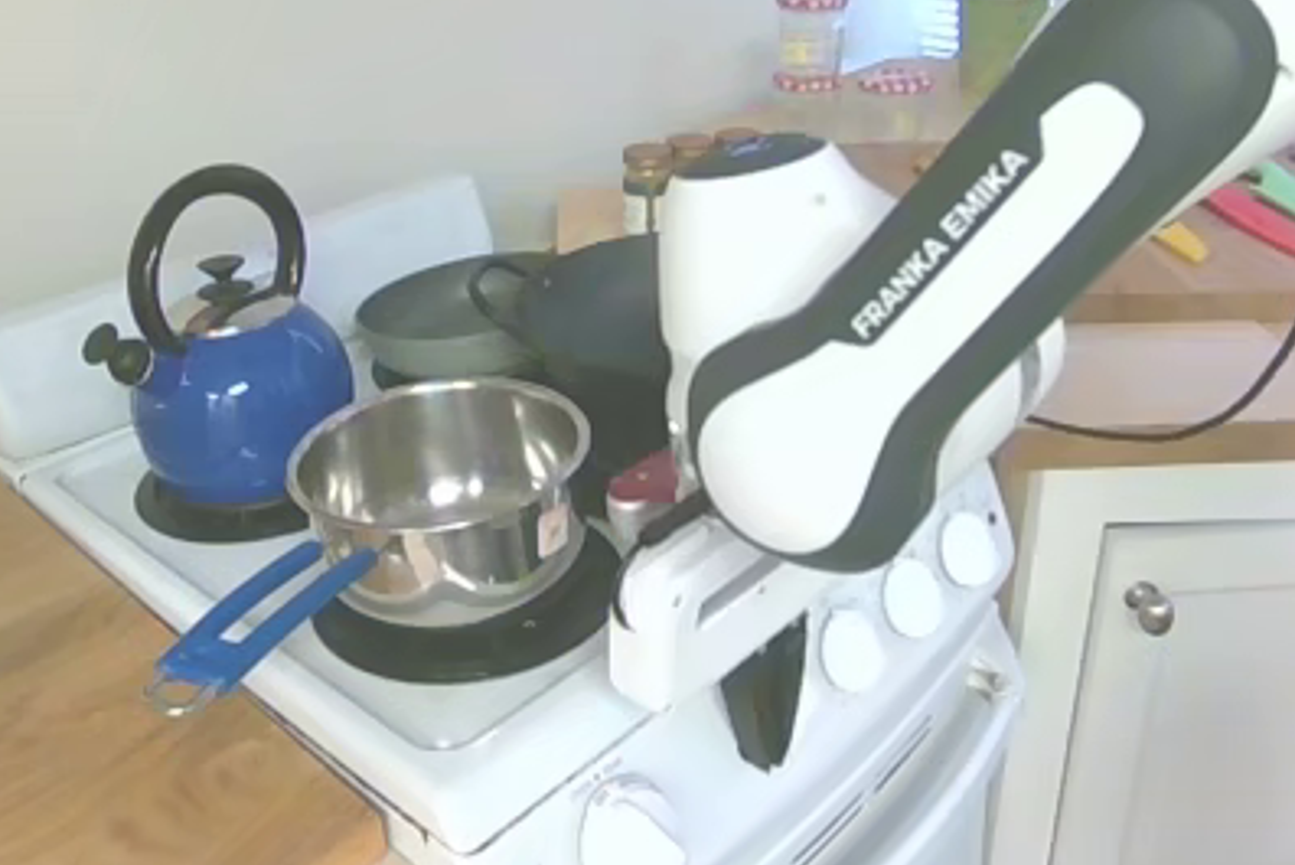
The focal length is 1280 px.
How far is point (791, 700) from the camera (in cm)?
69.0
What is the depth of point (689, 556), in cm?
59.5
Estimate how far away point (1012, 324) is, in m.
0.402
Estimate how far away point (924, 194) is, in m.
0.411
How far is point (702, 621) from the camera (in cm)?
60.5
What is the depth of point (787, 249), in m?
0.549
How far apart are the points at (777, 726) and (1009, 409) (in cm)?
27.1
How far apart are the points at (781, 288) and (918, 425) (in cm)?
13.5
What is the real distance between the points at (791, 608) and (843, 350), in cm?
26.0
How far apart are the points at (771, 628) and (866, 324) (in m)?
0.268
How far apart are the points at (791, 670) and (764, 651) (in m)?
0.033
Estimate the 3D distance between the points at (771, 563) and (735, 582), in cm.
2.8
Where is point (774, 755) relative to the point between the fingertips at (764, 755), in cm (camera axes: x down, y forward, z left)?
-0.6, -1.6, -0.2
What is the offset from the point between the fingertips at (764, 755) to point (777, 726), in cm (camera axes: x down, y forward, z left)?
-2.3, -2.1, -0.3
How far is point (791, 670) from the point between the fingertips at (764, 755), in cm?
6.0
